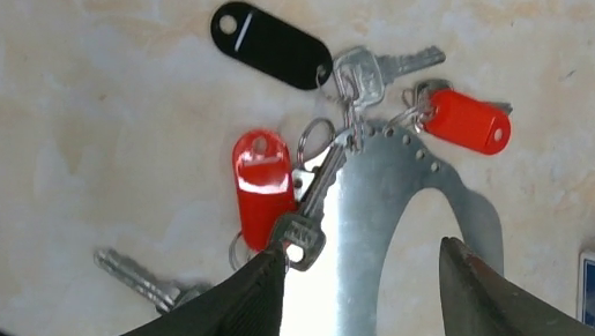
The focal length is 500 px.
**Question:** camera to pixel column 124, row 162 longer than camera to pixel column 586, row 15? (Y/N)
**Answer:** N

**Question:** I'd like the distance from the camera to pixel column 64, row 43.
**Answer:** 0.180 m

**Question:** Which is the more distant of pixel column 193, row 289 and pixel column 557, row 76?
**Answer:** pixel column 557, row 76

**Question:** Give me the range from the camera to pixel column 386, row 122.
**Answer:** 0.211 m

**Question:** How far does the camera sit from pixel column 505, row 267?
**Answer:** 0.234 m

